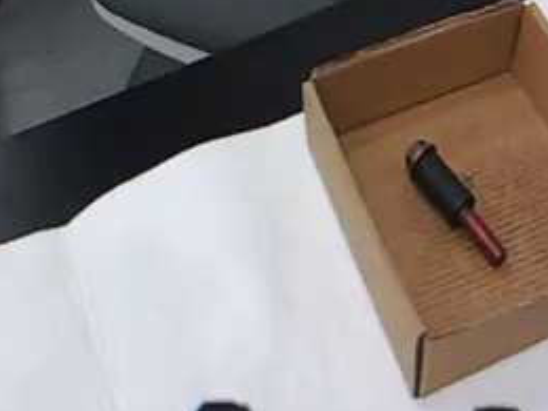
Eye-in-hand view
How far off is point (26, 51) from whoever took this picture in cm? 160.0 centimetres
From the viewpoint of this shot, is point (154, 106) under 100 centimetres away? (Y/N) Y
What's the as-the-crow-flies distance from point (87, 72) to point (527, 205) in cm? 112.6 centimetres
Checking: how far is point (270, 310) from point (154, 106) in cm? 15.3 centimetres
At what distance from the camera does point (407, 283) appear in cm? 50.6 centimetres
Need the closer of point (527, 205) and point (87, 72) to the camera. Point (527, 205)
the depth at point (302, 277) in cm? 52.5 centimetres
